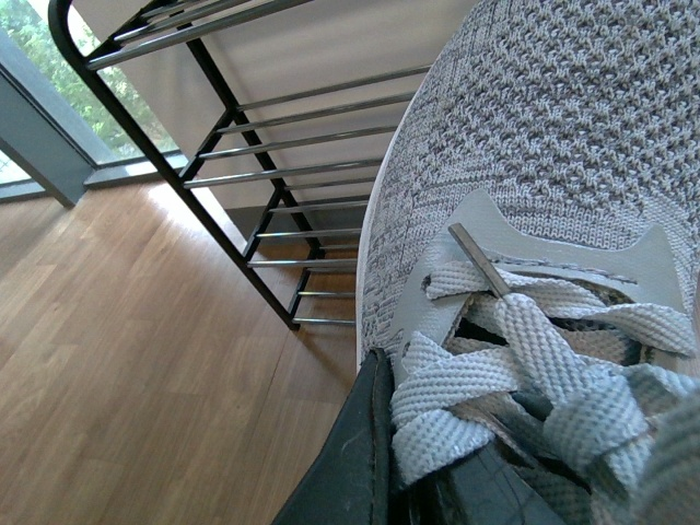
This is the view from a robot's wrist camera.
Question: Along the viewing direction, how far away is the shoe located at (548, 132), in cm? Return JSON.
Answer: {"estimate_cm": 10.5}

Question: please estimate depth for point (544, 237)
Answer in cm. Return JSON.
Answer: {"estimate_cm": 9.5}

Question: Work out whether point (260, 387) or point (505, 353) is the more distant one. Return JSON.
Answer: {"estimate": "point (260, 387)"}

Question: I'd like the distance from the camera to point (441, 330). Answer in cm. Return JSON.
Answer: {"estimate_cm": 8.2}

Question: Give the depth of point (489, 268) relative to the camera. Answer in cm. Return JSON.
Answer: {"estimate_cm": 8.3}

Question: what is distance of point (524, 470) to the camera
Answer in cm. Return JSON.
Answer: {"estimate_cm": 7.1}

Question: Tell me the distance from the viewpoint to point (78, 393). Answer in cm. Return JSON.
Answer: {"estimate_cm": 100.4}

